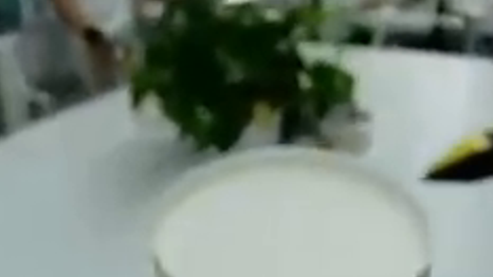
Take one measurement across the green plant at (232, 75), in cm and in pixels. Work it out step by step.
Actual size ≈ 37.3 cm
Edges: (135, 67), (354, 87)
Size in the image = √((354 - 135)² + (87 - 67)²) = 220 px
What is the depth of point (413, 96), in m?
1.26
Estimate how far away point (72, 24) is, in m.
1.40
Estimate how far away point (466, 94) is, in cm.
128.6
